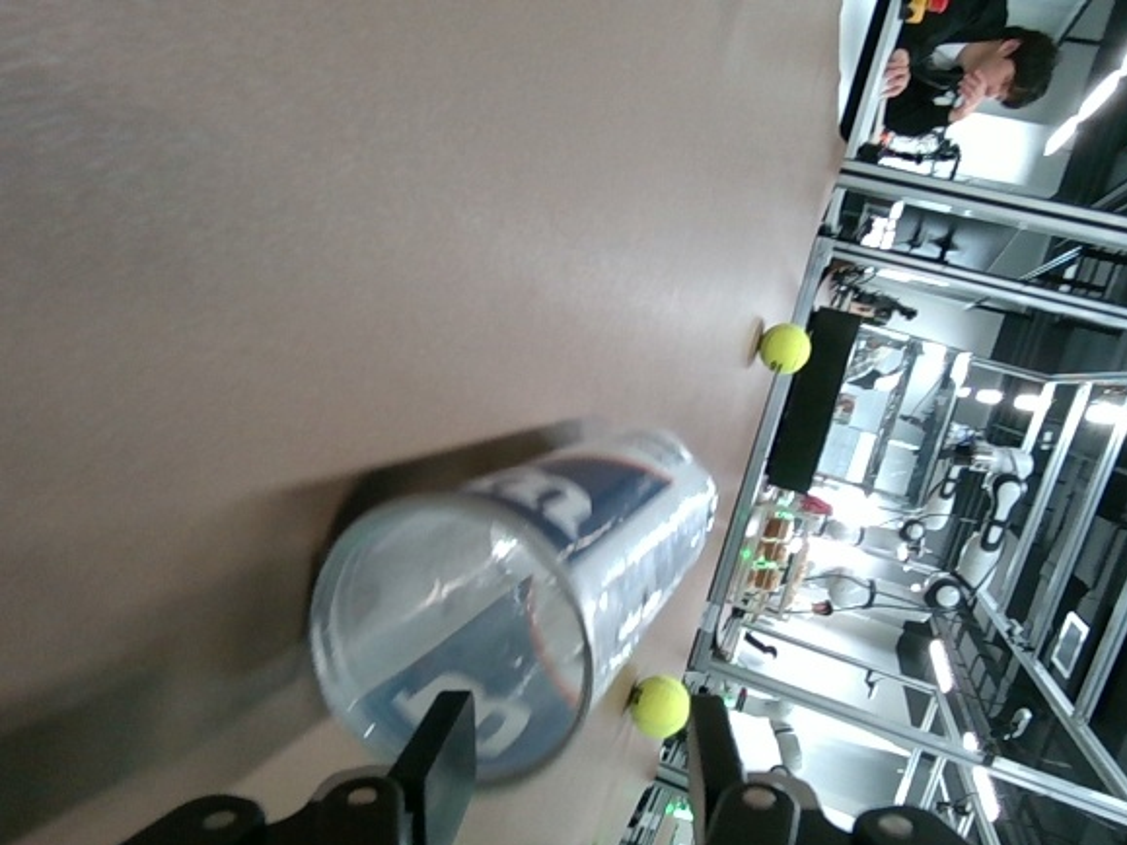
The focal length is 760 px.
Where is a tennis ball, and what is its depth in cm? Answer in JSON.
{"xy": [658, 705], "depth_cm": 84.0}
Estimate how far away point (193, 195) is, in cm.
11.9
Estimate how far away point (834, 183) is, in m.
1.384
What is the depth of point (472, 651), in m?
0.214
